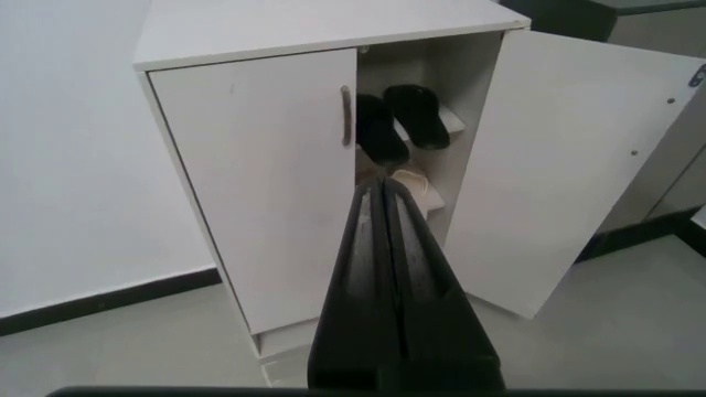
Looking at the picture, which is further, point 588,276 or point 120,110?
point 588,276

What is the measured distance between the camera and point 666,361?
953 mm

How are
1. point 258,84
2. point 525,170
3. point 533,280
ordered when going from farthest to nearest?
point 533,280
point 525,170
point 258,84

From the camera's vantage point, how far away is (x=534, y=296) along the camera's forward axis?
0.779 metres

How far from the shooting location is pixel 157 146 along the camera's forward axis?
28.53 inches

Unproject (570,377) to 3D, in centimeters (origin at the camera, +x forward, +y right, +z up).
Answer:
(90.1, 54.8, -43.9)

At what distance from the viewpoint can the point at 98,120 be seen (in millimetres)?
664

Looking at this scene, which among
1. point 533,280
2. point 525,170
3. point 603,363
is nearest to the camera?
point 525,170

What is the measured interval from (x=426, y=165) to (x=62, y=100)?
723mm

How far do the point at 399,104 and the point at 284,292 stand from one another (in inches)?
17.05

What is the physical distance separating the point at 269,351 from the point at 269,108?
0.663 m

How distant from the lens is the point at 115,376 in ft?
2.852

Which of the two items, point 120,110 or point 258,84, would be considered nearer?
point 258,84

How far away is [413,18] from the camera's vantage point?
0.468 m

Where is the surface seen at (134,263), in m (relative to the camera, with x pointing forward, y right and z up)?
(0.914, -0.550, -0.153)

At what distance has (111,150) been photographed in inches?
27.84

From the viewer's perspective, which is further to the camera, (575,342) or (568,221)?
(575,342)

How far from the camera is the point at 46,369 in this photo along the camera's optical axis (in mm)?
877

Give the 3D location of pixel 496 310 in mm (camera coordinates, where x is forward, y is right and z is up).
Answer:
(1019, 408, -304)

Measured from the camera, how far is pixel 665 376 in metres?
0.926

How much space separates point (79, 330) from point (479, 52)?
3.739ft

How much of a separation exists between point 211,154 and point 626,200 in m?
1.053

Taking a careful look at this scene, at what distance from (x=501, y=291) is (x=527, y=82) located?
484mm
